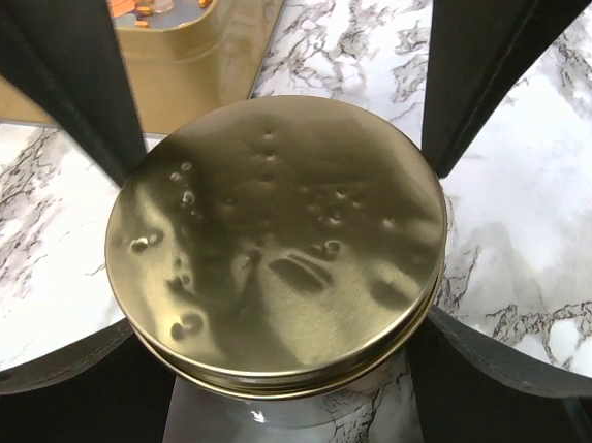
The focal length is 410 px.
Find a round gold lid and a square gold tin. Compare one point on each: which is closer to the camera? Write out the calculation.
Round gold lid: pixel (276, 236), depth ~ 9.2 cm
Square gold tin: pixel (195, 67), depth ~ 16.9 cm
Compare the depths: 9.2 < 16.9
Answer: round gold lid
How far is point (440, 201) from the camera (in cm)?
9.7
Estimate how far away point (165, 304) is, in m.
0.085
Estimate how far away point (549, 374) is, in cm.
7.5
